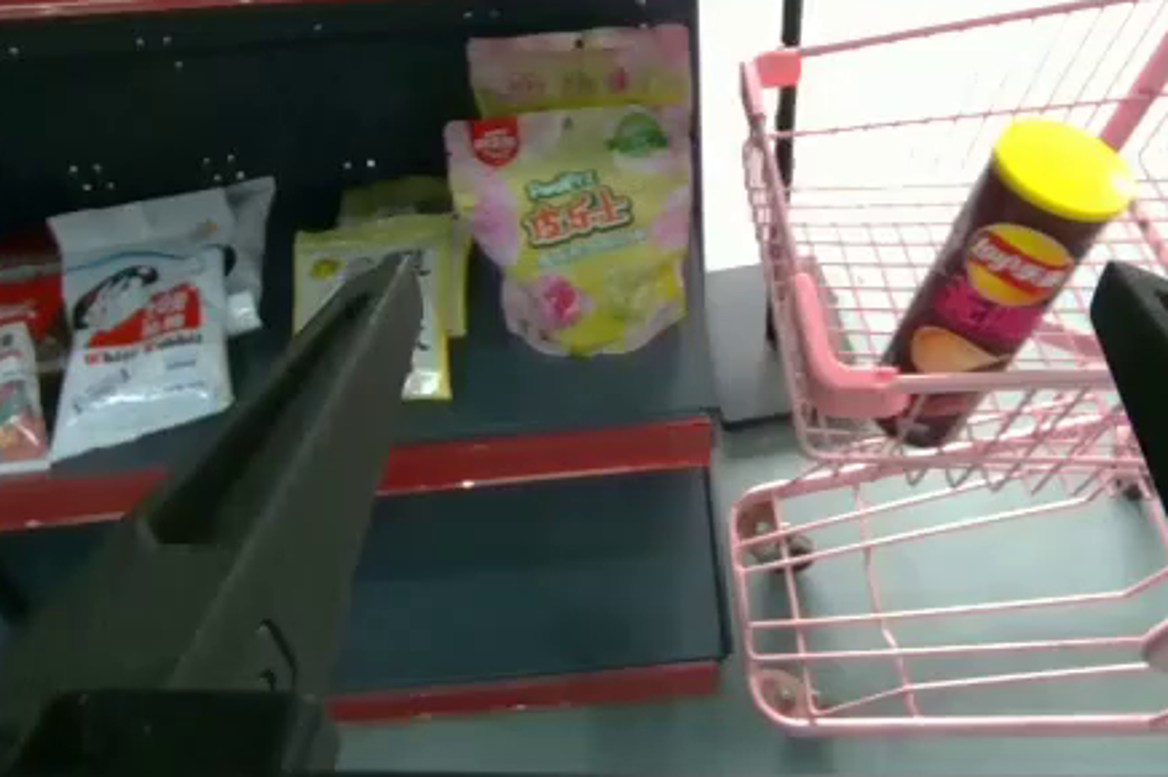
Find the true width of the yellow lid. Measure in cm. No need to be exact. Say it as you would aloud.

six centimetres

